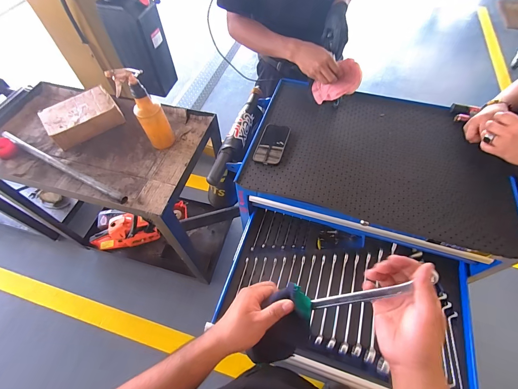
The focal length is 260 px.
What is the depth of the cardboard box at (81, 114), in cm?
99.1
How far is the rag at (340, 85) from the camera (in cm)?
81.0
